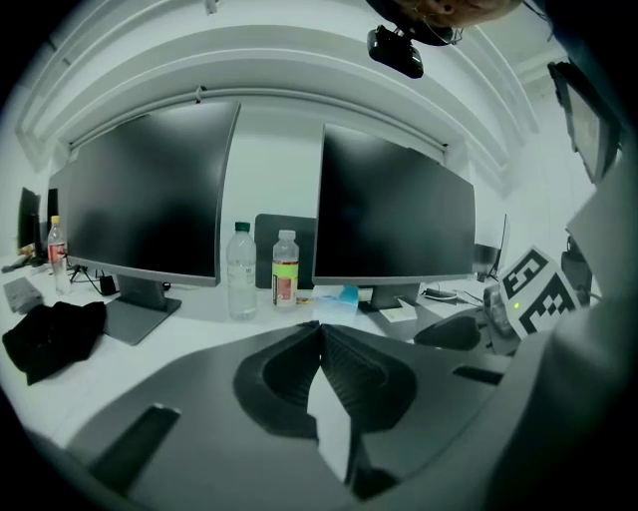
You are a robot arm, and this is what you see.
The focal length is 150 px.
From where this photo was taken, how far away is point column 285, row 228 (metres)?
0.43 metres
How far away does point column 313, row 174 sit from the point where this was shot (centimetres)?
70 centimetres
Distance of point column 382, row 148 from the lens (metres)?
0.26 metres
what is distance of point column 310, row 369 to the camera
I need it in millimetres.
90 millimetres
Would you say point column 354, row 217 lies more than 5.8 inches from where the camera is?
Yes
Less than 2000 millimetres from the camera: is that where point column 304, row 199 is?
Yes
